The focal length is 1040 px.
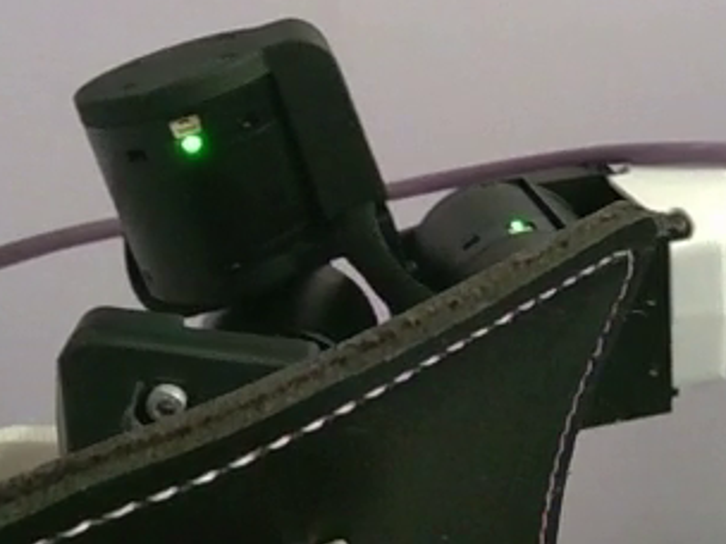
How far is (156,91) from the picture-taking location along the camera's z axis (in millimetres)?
250

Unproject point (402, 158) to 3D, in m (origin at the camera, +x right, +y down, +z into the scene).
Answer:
(0.026, -0.076, 0.692)

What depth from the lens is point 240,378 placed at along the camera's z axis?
0.594 feet

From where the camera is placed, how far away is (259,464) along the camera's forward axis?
3.35 inches

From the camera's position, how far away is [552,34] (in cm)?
65.3

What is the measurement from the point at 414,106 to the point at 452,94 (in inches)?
1.03

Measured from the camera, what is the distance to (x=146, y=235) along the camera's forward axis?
0.271 metres

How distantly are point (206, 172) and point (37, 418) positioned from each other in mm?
585

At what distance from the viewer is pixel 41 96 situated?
27.05 inches

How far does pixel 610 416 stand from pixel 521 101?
15.94 inches

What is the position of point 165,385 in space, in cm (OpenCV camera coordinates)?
(-3.4, 1.9, 17.9)

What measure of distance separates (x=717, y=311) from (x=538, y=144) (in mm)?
402

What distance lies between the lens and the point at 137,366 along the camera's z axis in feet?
0.587

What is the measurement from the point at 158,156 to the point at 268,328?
0.178 feet

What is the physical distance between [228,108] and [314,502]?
0.178 m

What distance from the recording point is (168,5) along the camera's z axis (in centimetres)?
65.8

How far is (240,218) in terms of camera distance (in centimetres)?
26.6

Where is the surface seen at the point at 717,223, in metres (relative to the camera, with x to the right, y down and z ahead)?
(0.099, -0.014, 0.287)
